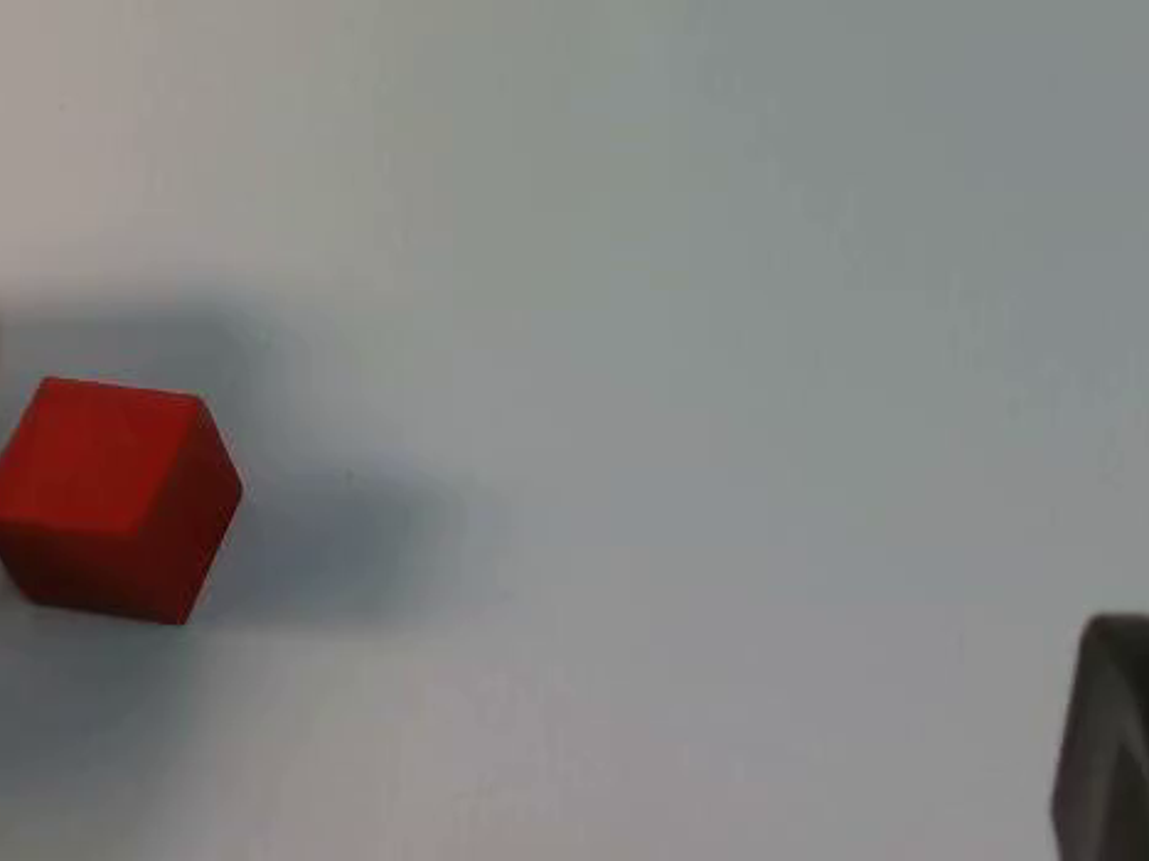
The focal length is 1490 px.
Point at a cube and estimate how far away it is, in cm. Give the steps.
Location: (107, 498)
Opposite edges: (91, 610), (125, 387)
Size in pixels = √((125 - 91)² + (610 - 387)²) = 226 px
Physical size ≈ 6.4 cm
Depth = focal length × physical size / size in pixels = 1490 × 6.4 / 226 = 42.2 cm
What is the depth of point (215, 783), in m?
0.393
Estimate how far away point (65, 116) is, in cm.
57.8
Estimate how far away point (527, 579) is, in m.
0.425
